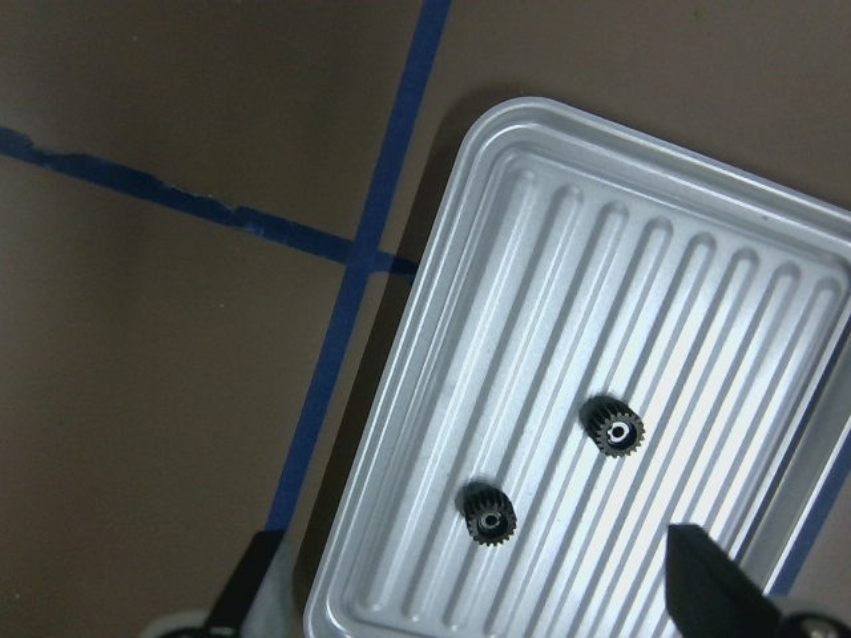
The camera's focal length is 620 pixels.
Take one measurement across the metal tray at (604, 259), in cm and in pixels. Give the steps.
Real size ≈ 20.2 cm
Edge pixels: (391, 355), (812, 500)
Size in the image = √((812 − 391)² + (500 − 355)²) = 445 px
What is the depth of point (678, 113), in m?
0.245
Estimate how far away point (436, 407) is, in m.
0.264
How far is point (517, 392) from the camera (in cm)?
26.5
